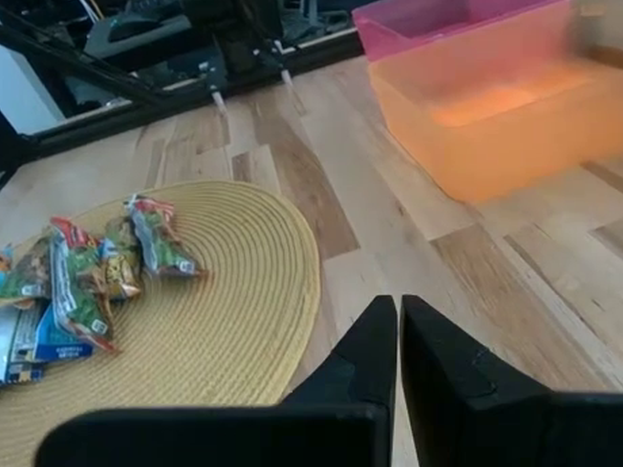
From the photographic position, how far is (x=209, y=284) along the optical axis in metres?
0.328

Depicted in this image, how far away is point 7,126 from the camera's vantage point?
67.5 centimetres

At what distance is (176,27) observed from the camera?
0.932 metres

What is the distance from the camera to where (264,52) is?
26.95 inches

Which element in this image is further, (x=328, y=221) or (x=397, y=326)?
(x=328, y=221)

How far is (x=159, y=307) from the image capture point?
0.325 metres

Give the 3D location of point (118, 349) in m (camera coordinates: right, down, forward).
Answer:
(-0.122, 0.075, 0.300)

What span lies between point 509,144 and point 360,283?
137mm

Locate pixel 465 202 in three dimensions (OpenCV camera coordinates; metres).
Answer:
(0.112, -0.023, 0.315)

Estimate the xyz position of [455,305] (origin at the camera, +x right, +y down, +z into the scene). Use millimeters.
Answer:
(81, 40, 244)

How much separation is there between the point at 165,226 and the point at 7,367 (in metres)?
0.136

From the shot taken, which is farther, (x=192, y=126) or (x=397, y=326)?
(x=192, y=126)

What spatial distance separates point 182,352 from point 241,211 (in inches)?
5.86

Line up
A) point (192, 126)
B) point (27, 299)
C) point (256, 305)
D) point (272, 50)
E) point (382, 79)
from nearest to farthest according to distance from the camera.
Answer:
1. point (256, 305)
2. point (27, 299)
3. point (382, 79)
4. point (192, 126)
5. point (272, 50)

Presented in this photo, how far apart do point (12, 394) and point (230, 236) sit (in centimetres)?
17.3

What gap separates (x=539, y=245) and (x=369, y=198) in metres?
0.140

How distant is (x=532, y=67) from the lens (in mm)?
451

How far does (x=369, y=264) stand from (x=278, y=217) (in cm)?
10.9

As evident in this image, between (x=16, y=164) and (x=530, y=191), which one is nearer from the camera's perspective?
(x=530, y=191)

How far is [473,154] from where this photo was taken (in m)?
0.290

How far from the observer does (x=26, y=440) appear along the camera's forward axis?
265 millimetres

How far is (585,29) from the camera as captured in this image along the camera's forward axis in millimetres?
432

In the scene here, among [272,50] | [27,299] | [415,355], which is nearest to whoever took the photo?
[415,355]
